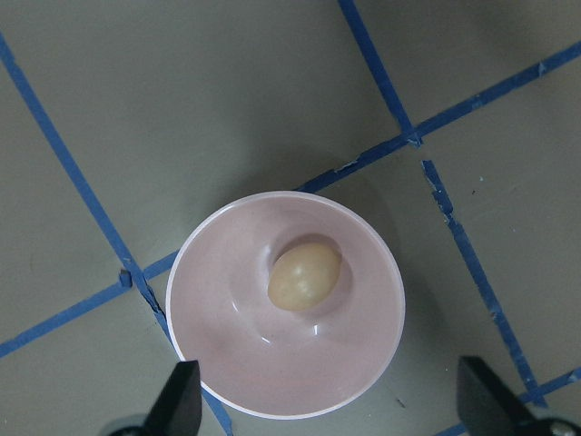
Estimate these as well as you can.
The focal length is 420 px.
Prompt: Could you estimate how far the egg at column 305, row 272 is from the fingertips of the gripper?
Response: ~5.1 in

